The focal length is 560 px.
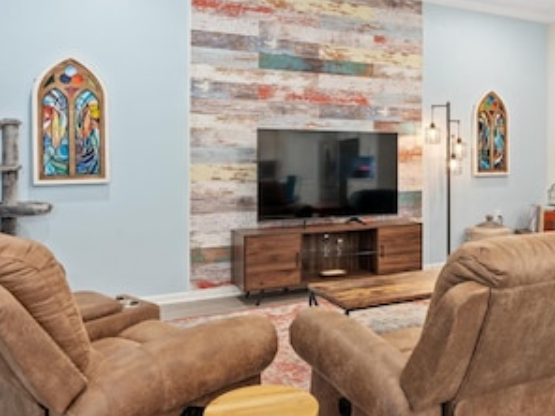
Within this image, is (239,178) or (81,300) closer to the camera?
(81,300)

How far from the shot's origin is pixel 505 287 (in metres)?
1.55

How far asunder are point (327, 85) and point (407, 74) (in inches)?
36.4

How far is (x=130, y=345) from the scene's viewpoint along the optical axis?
2.43 m

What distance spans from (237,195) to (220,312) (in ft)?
3.33

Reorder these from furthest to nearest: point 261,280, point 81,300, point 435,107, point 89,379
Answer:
1. point 435,107
2. point 261,280
3. point 81,300
4. point 89,379

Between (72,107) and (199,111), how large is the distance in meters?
0.96

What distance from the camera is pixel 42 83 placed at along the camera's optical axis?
4.44 m

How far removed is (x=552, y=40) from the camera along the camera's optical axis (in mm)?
6078

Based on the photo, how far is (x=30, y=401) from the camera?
2.03m

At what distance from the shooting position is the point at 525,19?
6012 millimetres

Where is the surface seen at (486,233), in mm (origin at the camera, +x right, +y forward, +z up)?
(2153, 5536, -263)

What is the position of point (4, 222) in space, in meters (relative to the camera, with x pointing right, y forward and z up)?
(-1.91, 4.43, -0.08)

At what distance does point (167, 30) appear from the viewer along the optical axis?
15.6 feet

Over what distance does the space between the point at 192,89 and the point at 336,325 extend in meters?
3.19

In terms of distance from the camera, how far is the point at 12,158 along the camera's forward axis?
4273 millimetres

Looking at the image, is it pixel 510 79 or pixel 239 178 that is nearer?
pixel 239 178

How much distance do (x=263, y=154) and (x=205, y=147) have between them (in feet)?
1.61

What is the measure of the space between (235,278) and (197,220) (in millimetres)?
590

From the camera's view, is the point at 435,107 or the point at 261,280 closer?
the point at 261,280

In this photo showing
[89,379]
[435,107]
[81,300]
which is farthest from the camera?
[435,107]

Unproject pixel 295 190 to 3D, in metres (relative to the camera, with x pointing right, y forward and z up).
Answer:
(0.18, 5.01, 0.17)

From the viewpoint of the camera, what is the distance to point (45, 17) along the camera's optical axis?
443 cm
